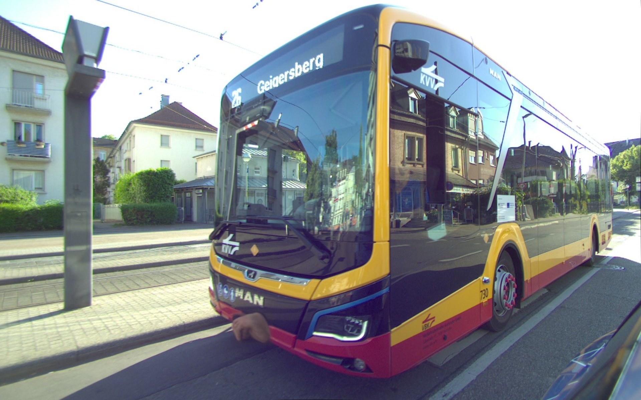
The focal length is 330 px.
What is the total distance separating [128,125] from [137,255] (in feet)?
114

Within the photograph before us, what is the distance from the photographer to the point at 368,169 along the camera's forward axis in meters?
2.35

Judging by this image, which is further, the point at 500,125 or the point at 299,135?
the point at 500,125

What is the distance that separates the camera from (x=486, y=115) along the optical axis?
3.97 meters

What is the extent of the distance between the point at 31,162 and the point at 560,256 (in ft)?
86.8

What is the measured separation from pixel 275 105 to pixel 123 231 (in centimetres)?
1798

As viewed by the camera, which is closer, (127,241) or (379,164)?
(379,164)

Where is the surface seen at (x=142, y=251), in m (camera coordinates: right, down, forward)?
(-5.45, 1.68, 10.38)

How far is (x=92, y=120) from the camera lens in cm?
460

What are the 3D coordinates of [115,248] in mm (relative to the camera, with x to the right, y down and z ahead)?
(-6588, 1655, 10857)

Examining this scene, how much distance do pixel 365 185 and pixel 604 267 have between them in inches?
320

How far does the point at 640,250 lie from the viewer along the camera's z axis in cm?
1005

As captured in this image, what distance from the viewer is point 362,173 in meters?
2.40

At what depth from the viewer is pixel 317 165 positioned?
3.56m

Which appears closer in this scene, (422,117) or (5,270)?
(422,117)

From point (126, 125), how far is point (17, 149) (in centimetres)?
1998

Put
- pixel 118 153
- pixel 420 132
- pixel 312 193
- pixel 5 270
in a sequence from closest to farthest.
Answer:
pixel 312 193 < pixel 420 132 < pixel 5 270 < pixel 118 153

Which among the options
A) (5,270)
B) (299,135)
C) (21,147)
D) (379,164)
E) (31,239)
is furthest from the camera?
(21,147)

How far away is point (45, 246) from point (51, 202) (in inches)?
495

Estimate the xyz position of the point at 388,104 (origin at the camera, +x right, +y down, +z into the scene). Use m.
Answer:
(0.48, -0.59, 2.23)

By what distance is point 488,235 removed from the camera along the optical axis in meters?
3.64

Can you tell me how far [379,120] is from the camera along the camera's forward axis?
7.41 ft

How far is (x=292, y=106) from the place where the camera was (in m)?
3.08
